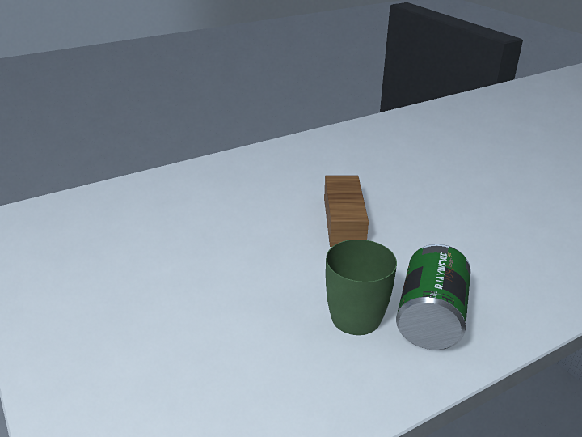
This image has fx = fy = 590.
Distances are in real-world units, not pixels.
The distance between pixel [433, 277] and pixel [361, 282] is 87mm.
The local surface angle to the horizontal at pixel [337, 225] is 89°.
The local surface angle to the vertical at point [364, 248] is 1°.
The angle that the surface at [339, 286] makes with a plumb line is 1°.
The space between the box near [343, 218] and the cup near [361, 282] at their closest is 106mm.
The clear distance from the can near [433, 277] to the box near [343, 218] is 95mm.
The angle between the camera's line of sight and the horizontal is 33°.
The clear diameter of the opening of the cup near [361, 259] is 77mm.
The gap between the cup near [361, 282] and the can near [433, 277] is 11mm.
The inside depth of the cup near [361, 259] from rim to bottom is 80mm.
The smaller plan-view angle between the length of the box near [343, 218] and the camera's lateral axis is 89°.
